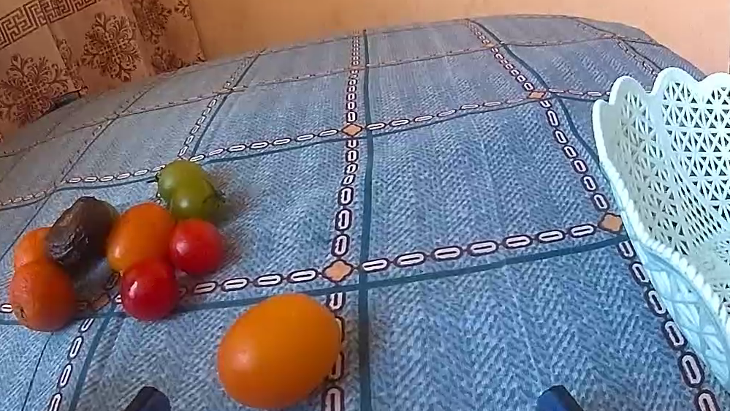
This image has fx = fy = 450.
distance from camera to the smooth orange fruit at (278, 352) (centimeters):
14.2
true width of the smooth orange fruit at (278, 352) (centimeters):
4.5
